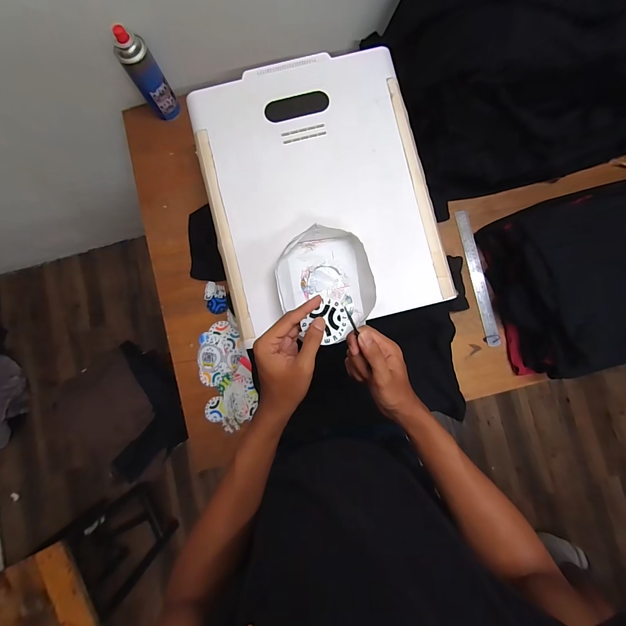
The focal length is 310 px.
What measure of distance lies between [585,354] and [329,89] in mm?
712

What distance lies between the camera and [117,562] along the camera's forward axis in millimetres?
1429

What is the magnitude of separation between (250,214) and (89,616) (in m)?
1.26

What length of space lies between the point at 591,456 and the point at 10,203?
2989 millimetres

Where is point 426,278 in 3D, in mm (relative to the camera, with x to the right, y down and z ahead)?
(207, -63, 564)

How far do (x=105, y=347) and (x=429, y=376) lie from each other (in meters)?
1.56

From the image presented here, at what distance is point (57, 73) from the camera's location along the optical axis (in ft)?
4.80

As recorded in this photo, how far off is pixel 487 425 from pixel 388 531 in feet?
4.35

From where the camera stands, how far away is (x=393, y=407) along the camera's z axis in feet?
1.28

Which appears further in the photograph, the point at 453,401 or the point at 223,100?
the point at 453,401

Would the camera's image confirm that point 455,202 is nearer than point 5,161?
Yes

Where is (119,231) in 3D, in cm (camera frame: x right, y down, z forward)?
(-119.8, -50.4, 191.2)

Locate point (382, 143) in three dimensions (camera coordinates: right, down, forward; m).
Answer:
(0.129, -0.314, 0.574)

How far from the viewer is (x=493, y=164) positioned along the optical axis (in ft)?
2.17

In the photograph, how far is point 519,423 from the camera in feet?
4.80

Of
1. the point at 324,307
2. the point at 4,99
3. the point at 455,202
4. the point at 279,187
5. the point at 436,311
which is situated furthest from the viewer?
the point at 4,99

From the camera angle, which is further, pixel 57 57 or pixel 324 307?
pixel 57 57

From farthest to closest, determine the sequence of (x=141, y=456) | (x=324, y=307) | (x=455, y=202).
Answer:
(x=141, y=456) → (x=455, y=202) → (x=324, y=307)

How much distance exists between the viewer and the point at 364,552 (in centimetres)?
38.3

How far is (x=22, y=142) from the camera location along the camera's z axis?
1.39 metres

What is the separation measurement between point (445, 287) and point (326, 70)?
1.540 ft

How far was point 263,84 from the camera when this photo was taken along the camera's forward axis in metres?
0.59

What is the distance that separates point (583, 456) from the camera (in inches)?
58.14
